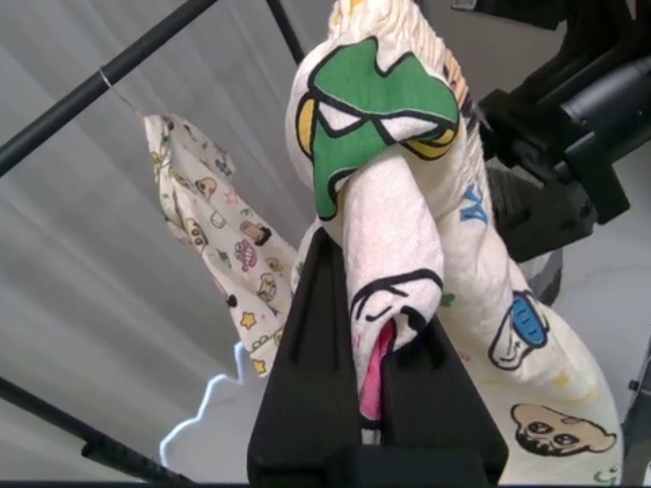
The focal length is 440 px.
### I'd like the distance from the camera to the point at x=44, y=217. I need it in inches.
41.6 inches

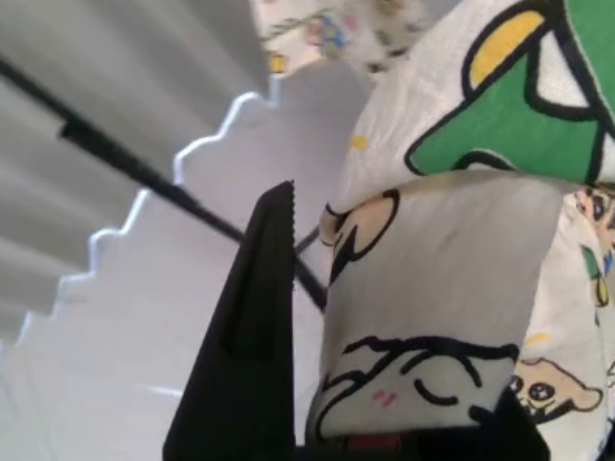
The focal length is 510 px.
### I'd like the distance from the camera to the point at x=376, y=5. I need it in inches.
29.8 inches

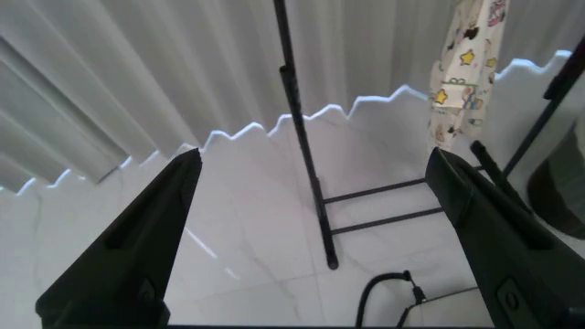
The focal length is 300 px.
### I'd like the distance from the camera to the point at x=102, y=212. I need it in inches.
53.8 inches

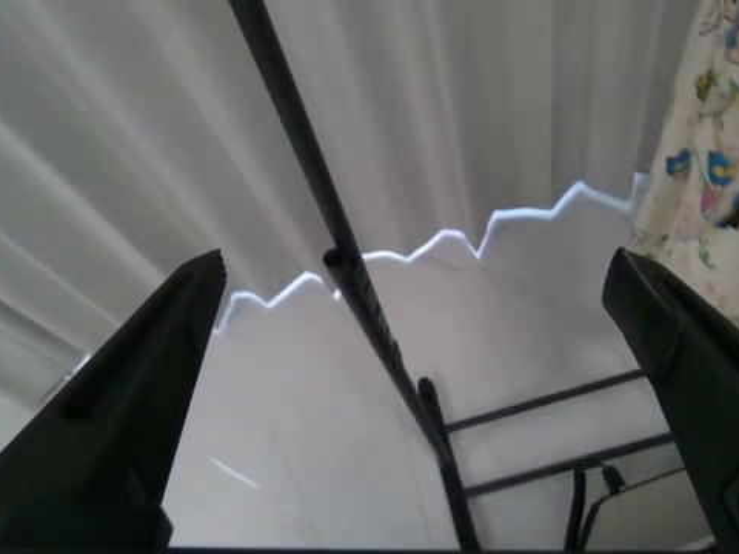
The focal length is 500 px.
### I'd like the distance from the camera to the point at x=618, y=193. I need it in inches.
52.2 inches

